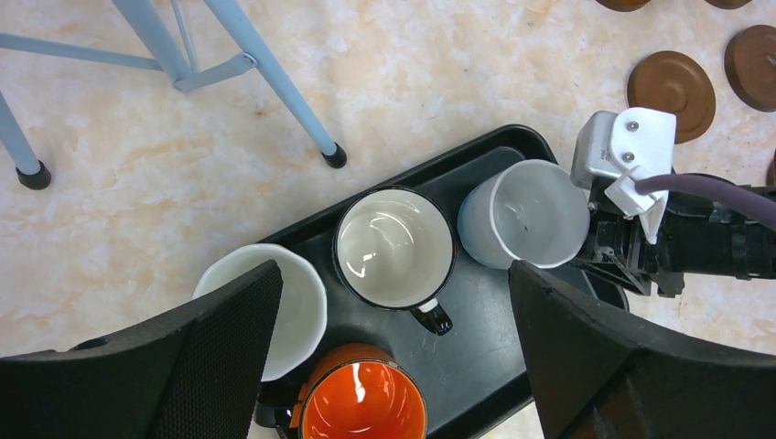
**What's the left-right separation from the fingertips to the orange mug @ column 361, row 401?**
Best guess: 3 cm to the left.

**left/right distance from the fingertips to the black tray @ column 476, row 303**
Close to 8 cm to the right.

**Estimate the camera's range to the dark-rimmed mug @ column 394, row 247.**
37 cm from the camera.

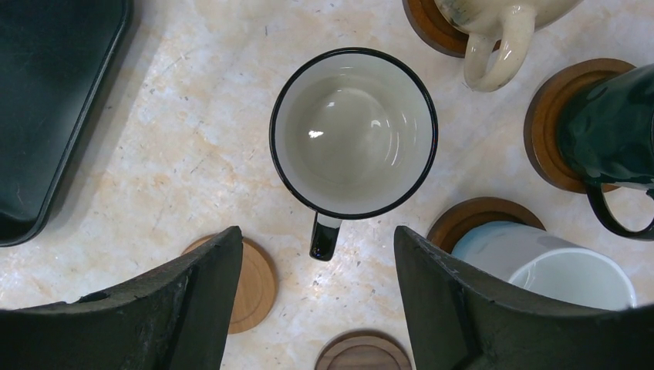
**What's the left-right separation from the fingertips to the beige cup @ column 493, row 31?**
Best guess: 11 cm to the right.

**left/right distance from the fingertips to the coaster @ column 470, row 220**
Close to 12 cm to the right.

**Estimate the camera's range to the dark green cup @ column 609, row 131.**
22 cm from the camera.

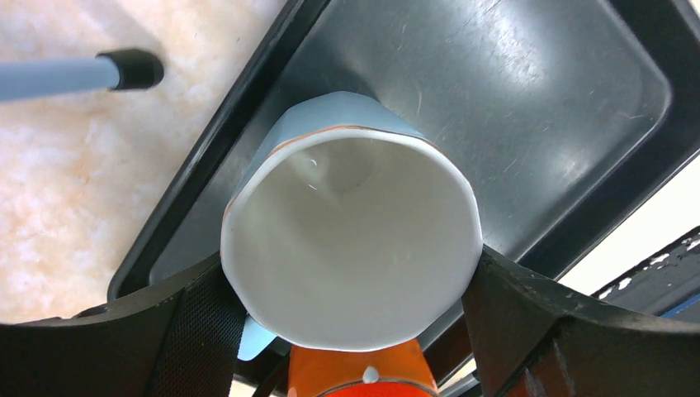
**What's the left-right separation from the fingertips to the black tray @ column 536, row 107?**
Best guess: 11 cm to the right.

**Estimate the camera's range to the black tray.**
22 cm from the camera.

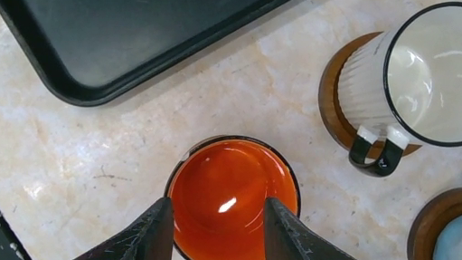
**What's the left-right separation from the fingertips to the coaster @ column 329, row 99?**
Best guess: 9 cm to the right.

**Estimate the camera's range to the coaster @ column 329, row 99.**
33 cm from the camera.

